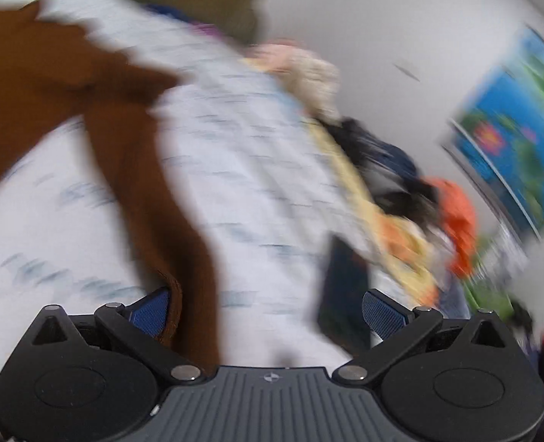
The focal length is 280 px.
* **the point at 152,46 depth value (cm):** 41.1
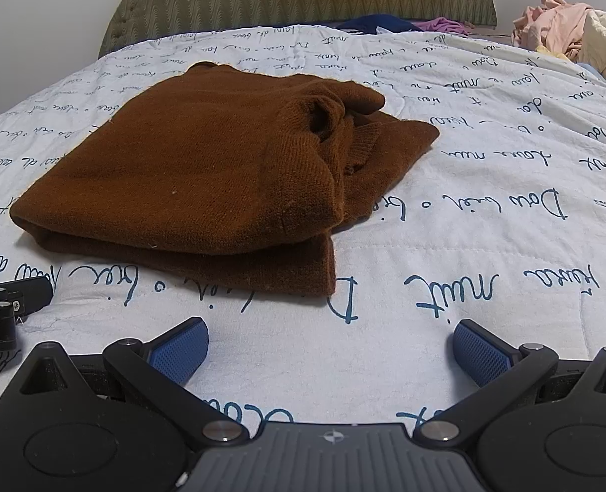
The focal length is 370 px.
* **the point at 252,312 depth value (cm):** 15.0
